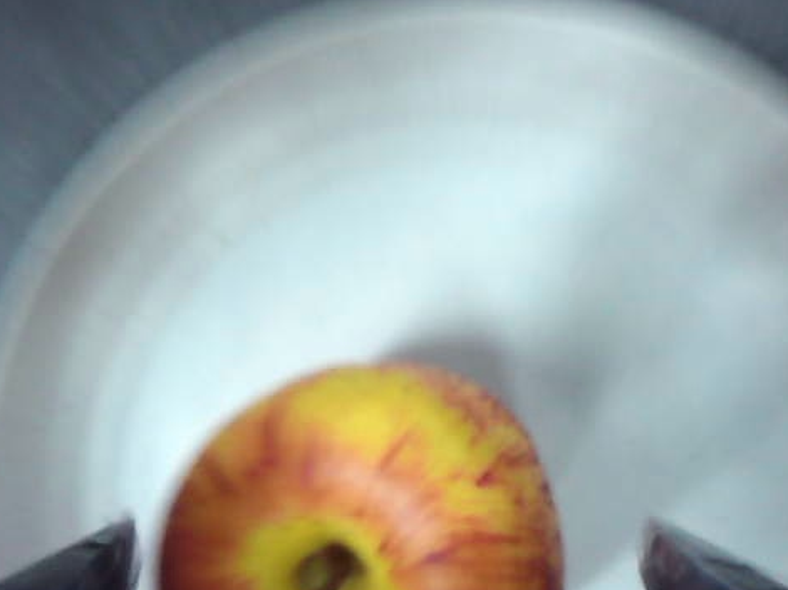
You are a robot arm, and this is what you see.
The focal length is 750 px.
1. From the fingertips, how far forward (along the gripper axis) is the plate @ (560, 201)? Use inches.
2.1 inches.
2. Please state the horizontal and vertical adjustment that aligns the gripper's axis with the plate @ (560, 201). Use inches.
1.4 inches to the right, 2.0 inches up.
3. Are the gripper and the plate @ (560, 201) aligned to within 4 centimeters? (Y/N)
N.
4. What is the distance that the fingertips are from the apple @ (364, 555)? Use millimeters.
25 millimeters.
